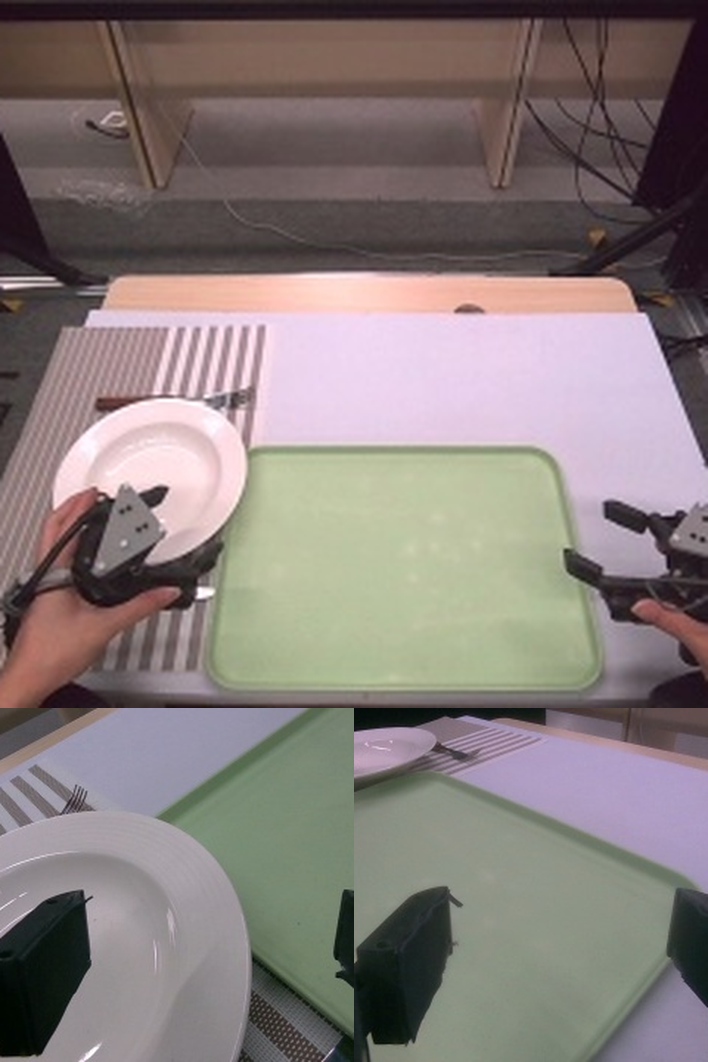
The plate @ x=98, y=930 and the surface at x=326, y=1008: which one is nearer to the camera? The surface at x=326, y=1008.
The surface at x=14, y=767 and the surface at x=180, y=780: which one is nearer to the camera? The surface at x=180, y=780.
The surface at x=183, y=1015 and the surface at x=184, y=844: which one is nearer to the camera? The surface at x=183, y=1015.
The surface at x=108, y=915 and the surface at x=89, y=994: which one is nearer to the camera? The surface at x=89, y=994.
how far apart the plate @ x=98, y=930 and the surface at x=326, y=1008 Approximately 12.2 cm.
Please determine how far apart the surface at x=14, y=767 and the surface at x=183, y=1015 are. Approximately 36.9 cm.
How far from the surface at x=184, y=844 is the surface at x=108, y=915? Approximately 6.0 cm.
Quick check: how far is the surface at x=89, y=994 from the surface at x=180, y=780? Approximately 20.3 cm.
